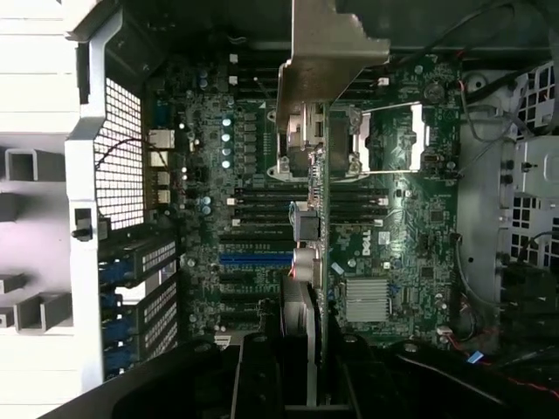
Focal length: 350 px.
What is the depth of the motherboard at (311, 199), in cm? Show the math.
Physical size: about 30.4 cm
Endpoints: (153, 199), (457, 199)
Apparent size = 457 - 153 = 304 px
Depth = focal length * physical size / apparent size = 350 * 30.4 / 304 = 35.0 cm
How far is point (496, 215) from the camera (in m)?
0.365
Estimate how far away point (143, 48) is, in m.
0.255
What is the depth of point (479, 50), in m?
0.335
